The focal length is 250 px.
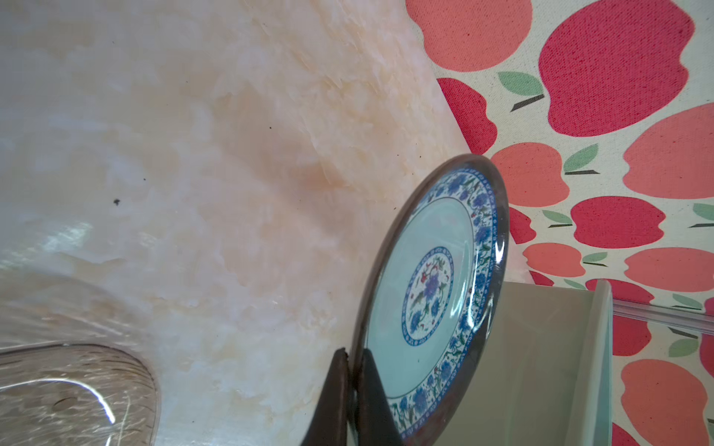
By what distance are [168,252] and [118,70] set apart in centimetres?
11.0

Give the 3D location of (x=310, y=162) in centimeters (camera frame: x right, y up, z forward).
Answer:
(-4.0, 5.1, 24.5)

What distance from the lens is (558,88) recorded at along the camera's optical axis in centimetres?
35.5

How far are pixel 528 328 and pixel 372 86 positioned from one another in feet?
1.037

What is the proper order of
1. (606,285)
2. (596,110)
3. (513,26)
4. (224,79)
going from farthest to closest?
(596,110) > (513,26) > (606,285) > (224,79)

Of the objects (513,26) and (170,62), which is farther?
(513,26)

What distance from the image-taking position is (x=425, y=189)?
3.78 inches

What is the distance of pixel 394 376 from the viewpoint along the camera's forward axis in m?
0.130

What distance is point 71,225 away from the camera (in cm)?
14.1

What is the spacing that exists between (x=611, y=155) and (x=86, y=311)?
25.54 inches

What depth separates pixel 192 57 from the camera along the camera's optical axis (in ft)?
0.585

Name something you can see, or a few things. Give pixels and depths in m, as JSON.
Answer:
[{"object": "small blue-patterned plate", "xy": [432, 289], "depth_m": 0.141}]

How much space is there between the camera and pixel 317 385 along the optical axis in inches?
9.92

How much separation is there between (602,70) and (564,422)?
0.383 metres

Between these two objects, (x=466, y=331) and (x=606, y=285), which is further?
(x=606, y=285)

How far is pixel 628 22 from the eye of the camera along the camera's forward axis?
276mm

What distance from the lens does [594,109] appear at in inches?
14.09

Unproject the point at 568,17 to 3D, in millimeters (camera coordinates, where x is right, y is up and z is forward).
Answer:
(254, 219, 291)
